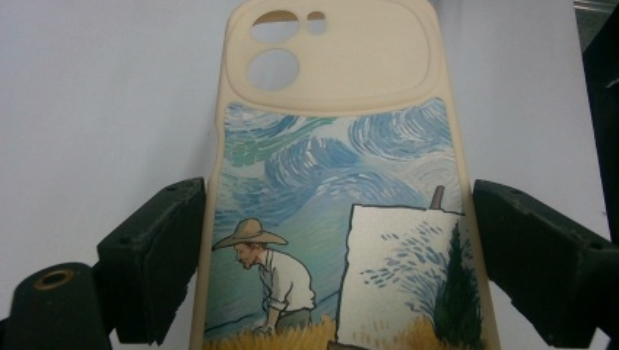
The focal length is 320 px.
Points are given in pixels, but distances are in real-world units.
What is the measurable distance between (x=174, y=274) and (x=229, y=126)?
0.044 metres

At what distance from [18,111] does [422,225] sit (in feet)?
0.924

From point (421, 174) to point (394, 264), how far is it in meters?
0.026

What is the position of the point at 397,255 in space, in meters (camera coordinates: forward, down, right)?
(0.078, 0.020, 0.022)

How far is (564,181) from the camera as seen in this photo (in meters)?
0.209

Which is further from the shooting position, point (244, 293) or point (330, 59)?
point (330, 59)

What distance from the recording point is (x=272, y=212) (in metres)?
0.083

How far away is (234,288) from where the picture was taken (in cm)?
7.5

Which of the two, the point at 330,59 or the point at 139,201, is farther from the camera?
the point at 139,201

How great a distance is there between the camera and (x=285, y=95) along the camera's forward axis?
0.097 meters

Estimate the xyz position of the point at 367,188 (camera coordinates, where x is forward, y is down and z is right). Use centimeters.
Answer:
(8.5, 0.4, 1.5)

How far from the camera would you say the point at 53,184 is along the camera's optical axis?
0.204 meters

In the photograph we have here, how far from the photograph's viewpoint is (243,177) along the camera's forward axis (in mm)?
87

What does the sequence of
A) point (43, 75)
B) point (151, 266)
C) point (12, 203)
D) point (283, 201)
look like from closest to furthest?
1. point (151, 266)
2. point (283, 201)
3. point (12, 203)
4. point (43, 75)

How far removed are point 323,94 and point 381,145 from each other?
0.95 inches

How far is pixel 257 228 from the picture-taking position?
0.081 metres

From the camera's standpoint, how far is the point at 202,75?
0.777ft

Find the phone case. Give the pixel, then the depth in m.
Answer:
(343, 183), 0.086 m
